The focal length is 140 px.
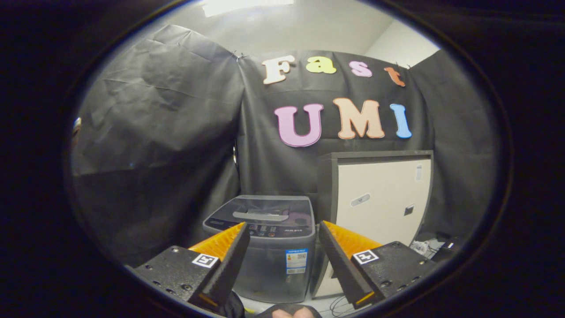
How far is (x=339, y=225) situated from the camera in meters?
0.316

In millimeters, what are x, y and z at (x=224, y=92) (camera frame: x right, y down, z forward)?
(-361, -484, 691)

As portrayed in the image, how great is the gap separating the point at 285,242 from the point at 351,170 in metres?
0.269

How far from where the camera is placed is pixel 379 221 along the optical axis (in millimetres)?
307

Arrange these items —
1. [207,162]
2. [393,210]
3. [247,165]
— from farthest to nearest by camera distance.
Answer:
[247,165], [207,162], [393,210]

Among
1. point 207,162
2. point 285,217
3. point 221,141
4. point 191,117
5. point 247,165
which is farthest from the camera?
point 247,165

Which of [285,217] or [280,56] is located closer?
[285,217]

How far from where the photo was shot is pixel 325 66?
0.798 meters

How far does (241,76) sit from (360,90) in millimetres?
845

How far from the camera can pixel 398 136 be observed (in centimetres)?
71.7

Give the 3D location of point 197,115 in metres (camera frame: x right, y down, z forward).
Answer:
(-0.404, -0.255, 0.535)

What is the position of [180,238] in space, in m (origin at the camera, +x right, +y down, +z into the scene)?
(-0.485, 0.391, 0.446)

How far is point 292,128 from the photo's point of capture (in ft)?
2.798

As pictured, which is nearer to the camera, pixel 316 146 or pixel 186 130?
pixel 186 130

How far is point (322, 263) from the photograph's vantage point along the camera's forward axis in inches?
13.74

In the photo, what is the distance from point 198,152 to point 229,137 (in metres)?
0.238

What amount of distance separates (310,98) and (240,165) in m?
0.640

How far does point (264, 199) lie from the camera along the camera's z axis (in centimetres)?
64.6

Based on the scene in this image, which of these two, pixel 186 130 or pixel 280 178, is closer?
pixel 186 130

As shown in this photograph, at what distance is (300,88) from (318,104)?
0.184 m

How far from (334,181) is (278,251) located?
0.271 m

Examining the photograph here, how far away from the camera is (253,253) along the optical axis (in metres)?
0.340

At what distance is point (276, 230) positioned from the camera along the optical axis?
0.378 meters
